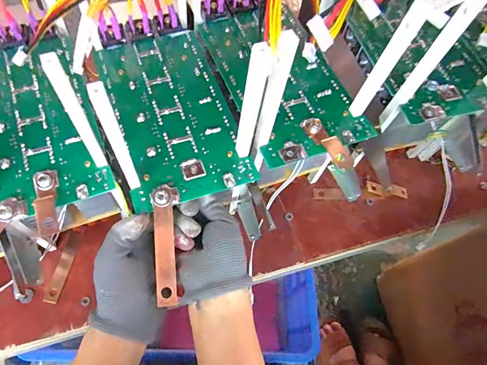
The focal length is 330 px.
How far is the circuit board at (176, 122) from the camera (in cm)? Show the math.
Opposite edges: (152, 36), (195, 199)
Physical size ≈ 18.8 cm
Apparent size = √((195 − 152)² + (199 − 36)²) = 169 px
Distance = focal length × physical size / apparent size = 330 × 18.8 / 169 = 36.7 cm
